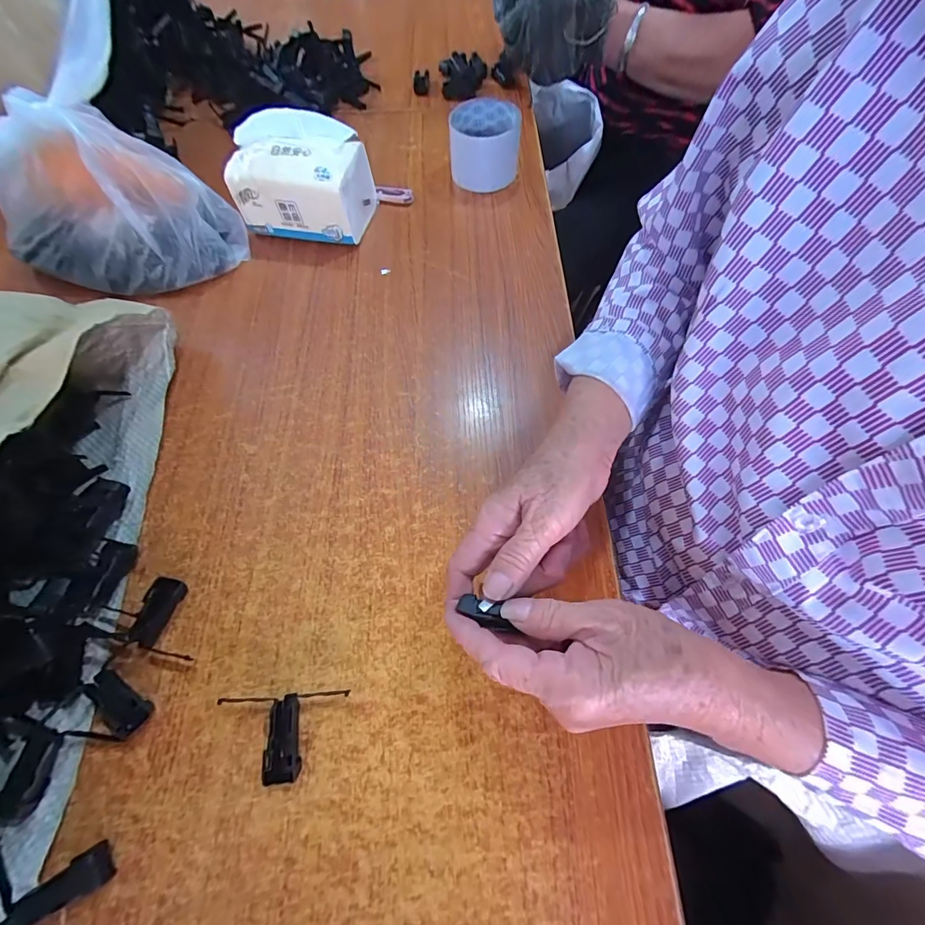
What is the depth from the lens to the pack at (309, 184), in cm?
46.3
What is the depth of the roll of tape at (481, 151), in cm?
50.8
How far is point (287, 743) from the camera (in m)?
0.260
